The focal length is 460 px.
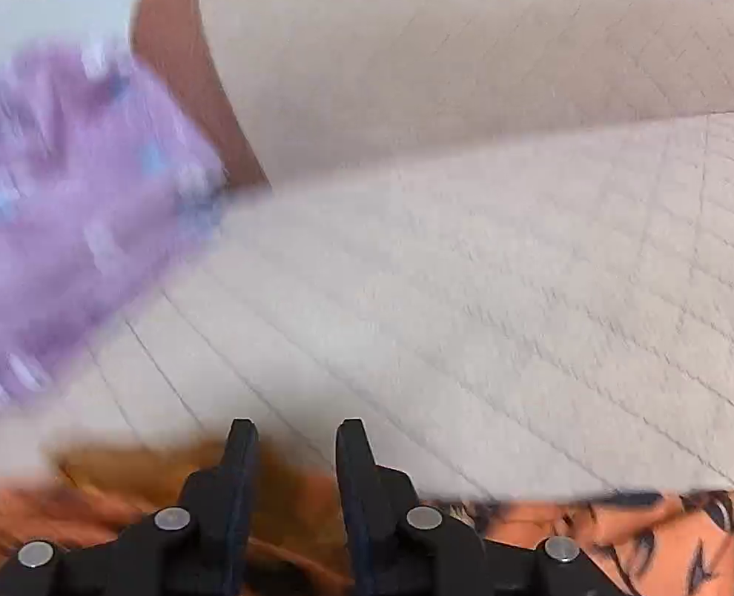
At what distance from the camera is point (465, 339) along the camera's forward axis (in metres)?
0.22

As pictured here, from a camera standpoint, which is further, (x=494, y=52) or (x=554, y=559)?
(x=494, y=52)

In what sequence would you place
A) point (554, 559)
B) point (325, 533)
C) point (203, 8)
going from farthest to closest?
1. point (203, 8)
2. point (325, 533)
3. point (554, 559)

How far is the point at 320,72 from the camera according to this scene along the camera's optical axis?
0.29 metres

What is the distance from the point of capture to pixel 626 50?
277 millimetres

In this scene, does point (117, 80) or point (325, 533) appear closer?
point (325, 533)

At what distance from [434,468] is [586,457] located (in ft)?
0.22

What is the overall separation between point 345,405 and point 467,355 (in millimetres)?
63

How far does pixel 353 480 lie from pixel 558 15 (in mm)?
337

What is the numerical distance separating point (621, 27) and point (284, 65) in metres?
0.27

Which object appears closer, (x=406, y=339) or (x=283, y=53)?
(x=406, y=339)

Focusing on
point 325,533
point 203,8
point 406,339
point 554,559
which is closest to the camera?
point 554,559

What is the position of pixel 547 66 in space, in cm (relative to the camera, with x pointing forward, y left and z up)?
(28.9, -14.0, 16.9)

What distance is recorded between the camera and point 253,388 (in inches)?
8.95

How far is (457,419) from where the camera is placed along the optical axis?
19.4 centimetres

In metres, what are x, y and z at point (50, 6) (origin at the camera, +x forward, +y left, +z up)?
(0.422, 0.417, 0.420)

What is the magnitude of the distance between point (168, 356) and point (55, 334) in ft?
0.28

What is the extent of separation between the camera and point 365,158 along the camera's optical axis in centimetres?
33.3

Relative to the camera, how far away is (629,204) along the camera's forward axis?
9.74 inches

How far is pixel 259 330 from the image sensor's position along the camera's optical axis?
0.25 meters

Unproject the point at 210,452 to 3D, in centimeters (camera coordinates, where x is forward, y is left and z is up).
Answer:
(20.3, 7.4, -7.6)

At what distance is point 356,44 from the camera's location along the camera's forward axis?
0.934 ft

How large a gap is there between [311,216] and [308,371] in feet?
0.41
